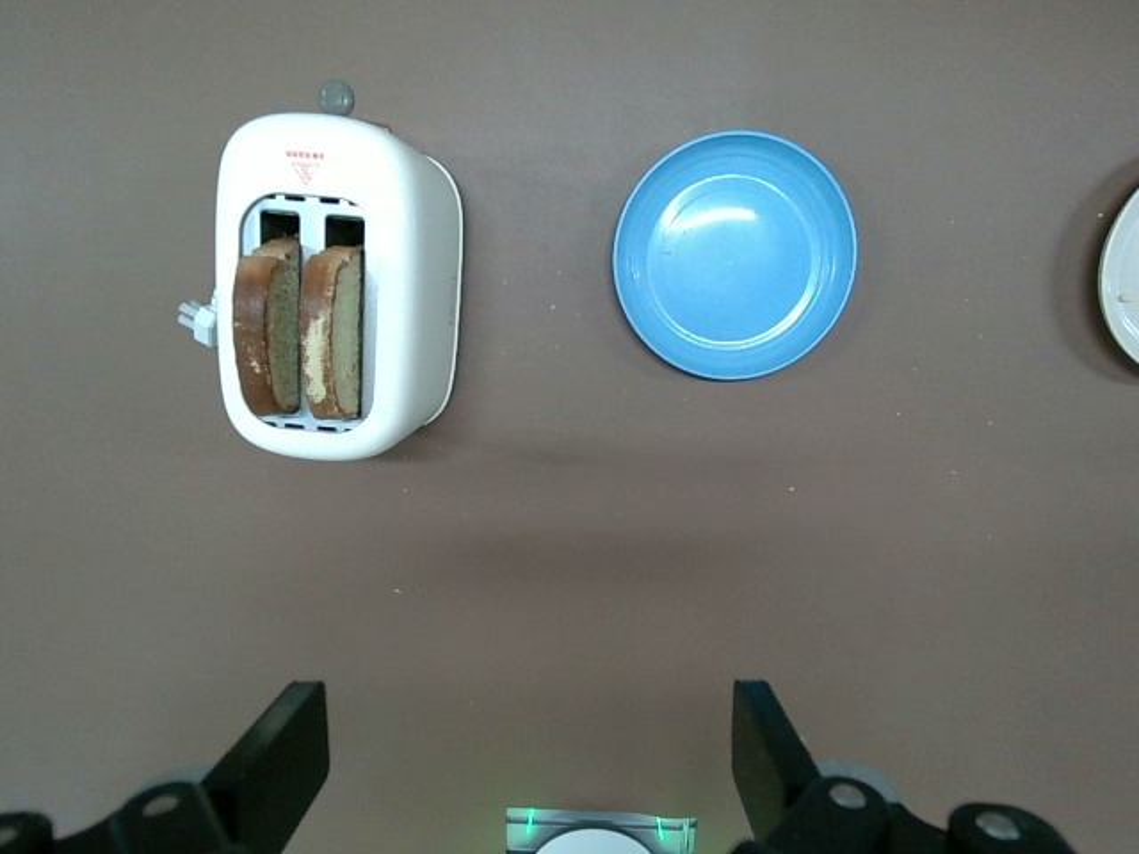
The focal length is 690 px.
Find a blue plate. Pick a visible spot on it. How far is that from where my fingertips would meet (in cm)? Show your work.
Where the fingertips would meet: at (532, 695), depth ≈ 16.4 cm
Blue plate: at (737, 244), depth ≈ 57.5 cm
Forward = object depth - fingertip depth = 57.5 - 16.4 = 41.1 cm
Right of the fingertips ≈ 14.6 cm
Down from the fingertips ≈ -22.1 cm
Total distance = sqrt(forward^2 + right^2 + down^2) = sqrt(41.1^2 + 14.6^2 + (-22.1)^2) = 48.9 cm
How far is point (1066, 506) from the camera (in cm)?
62.5
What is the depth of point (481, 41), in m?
0.553
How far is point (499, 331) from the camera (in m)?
0.602
